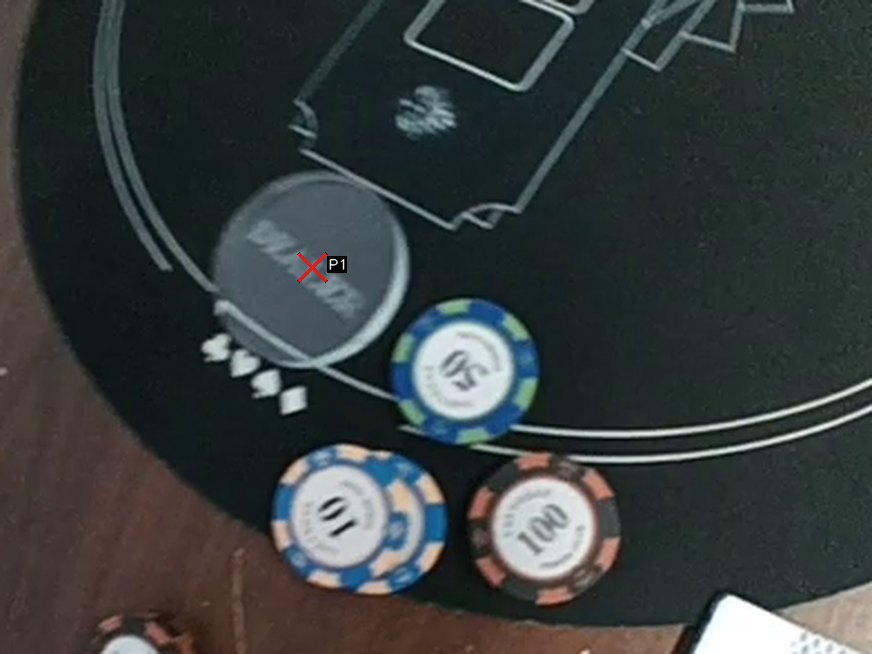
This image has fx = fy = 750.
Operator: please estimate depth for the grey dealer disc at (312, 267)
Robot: About 214 mm.
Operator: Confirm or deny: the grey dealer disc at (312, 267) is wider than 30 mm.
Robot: Yes.
